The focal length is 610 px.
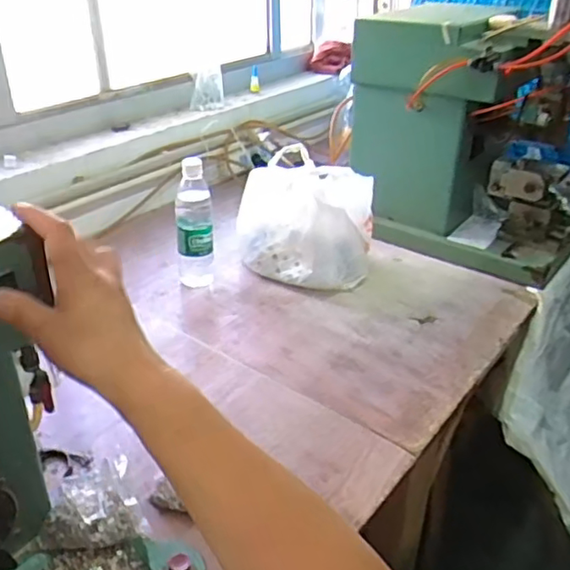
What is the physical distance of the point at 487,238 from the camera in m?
1.204

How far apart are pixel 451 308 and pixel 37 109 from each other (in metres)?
0.900

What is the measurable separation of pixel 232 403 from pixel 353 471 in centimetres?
20.0

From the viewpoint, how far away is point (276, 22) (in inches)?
67.55

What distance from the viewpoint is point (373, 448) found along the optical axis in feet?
2.521

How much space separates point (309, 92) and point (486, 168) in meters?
0.739

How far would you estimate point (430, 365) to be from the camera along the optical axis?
0.912 meters

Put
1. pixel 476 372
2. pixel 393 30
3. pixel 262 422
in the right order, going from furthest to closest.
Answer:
pixel 393 30 → pixel 476 372 → pixel 262 422

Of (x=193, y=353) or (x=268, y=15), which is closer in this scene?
(x=193, y=353)

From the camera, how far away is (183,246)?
105.7cm

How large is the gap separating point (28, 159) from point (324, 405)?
77.1 cm

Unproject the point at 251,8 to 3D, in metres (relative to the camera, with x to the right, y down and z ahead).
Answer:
(-0.090, -0.746, 1.600)

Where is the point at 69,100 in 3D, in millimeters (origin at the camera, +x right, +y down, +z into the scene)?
(-463, -398, 1264)

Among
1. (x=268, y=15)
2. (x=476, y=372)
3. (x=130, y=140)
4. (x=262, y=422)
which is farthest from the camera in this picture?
(x=268, y=15)

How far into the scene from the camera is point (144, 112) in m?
1.402

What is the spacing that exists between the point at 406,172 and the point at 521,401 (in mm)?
459

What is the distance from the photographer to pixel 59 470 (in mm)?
727

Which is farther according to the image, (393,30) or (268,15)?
(268,15)

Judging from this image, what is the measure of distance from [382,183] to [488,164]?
0.199 m

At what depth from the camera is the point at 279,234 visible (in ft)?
3.671

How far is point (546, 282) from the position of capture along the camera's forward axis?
1089 millimetres

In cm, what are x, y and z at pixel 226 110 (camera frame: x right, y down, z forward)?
(-14.8, -44.0, 150.1)

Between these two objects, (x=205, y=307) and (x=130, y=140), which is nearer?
(x=205, y=307)
